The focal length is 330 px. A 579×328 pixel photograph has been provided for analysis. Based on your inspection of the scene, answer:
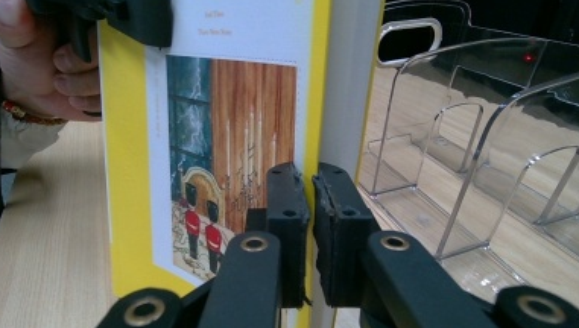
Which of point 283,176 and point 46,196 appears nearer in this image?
point 283,176

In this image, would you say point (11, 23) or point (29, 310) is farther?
point (29, 310)

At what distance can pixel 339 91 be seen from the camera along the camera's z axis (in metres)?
0.098

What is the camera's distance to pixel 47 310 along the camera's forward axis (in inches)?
8.16

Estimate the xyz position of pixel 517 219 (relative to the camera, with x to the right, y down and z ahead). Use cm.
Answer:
(18.6, 4.5, 27.5)

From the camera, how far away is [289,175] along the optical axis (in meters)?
0.096

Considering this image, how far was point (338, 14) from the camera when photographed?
0.093 metres

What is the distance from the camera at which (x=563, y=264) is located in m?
0.236

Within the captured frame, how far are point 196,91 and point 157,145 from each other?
4.5 cm

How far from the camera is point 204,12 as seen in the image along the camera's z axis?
0.118 meters

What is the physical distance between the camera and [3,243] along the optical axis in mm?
257

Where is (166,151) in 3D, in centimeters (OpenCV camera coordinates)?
(-6.1, -0.6, 16.1)

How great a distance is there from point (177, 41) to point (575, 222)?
31.6cm

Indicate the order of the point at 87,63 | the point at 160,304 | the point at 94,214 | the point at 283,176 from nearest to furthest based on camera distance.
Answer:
the point at 160,304 → the point at 283,176 → the point at 87,63 → the point at 94,214

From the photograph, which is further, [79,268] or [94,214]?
[94,214]

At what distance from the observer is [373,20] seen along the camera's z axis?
9.6 cm

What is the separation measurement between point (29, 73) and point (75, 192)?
0.155 m

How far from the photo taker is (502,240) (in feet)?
0.840

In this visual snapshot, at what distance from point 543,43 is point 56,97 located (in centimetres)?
36.9

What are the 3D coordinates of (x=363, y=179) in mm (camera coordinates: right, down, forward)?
(71, 15, 321)

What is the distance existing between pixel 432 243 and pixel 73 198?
0.320m

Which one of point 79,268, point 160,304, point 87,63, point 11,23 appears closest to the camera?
point 160,304

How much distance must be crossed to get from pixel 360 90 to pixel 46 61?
0.632 feet
